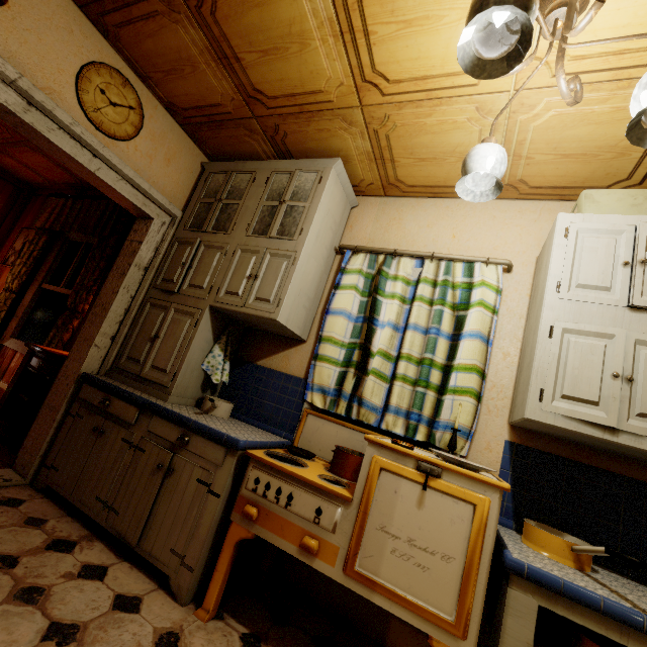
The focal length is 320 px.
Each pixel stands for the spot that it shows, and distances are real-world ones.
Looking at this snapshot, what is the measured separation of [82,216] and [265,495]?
4.23 m

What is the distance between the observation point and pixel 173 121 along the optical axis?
2.66m

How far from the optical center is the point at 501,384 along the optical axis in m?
1.99

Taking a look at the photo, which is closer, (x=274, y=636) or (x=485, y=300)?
(x=274, y=636)

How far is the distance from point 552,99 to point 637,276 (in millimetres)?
982

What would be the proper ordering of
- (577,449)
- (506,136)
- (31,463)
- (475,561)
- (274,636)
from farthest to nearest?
(31,463), (506,136), (577,449), (274,636), (475,561)

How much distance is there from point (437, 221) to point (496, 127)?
0.73 m

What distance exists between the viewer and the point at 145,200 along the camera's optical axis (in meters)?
2.57

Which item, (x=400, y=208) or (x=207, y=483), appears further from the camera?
(x=400, y=208)

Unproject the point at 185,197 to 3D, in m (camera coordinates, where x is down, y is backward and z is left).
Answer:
(-1.13, -2.90, 1.24)

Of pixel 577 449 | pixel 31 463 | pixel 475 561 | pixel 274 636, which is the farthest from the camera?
pixel 31 463

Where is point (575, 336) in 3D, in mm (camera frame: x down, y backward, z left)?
(60, -1529, -1192)

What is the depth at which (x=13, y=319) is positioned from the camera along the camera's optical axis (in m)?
4.10

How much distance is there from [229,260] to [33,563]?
1989 mm

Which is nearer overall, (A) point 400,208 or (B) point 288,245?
(B) point 288,245

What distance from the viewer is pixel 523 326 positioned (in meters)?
2.06

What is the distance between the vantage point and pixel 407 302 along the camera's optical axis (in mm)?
2354

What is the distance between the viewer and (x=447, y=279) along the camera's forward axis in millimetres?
2236

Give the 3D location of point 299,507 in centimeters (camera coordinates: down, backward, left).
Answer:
(88, -155, 11)

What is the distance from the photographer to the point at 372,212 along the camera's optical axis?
2756mm

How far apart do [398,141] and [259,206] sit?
1117mm

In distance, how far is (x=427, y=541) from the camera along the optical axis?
4.38ft

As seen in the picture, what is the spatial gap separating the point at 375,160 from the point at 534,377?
5.97 ft
